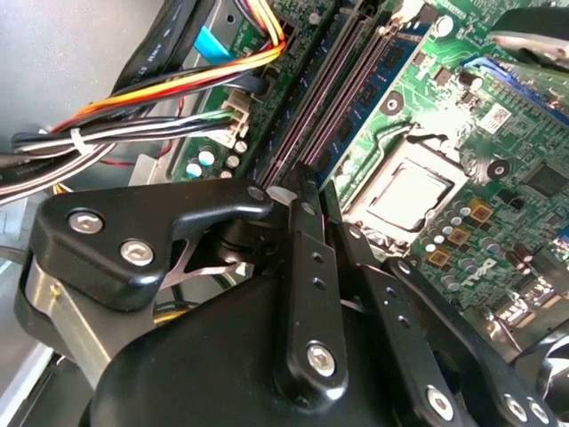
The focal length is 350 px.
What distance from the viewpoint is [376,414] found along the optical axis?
6.8 cm

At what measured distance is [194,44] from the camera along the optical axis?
0.120m

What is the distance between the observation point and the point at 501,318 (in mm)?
248

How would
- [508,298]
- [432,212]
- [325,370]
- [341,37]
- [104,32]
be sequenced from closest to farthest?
[325,370]
[341,37]
[104,32]
[432,212]
[508,298]

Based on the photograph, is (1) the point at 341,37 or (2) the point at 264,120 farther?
(2) the point at 264,120

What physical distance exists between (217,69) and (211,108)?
0.055m

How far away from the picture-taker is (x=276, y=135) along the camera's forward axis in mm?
172

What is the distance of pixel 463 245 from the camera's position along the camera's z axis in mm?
219

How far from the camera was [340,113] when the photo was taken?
0.163m

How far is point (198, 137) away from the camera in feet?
0.585

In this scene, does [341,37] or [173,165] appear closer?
[341,37]

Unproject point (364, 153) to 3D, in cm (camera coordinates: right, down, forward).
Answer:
(4.3, -3.0, 18.5)

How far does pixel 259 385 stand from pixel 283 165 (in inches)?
5.09

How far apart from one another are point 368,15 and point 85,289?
0.143 meters

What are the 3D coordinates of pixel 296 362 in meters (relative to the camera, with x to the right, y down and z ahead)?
(0.002, 0.027, 0.063)

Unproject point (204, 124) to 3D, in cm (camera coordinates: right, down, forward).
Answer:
(-3.1, -3.3, 13.7)

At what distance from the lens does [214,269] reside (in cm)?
11.0

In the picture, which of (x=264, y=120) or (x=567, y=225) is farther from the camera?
(x=567, y=225)

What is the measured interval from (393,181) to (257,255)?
105mm

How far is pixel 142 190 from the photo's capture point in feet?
0.297

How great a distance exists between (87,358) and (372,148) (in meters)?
0.156

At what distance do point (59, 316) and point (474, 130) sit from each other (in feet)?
0.627

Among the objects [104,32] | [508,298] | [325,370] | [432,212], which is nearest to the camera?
[325,370]
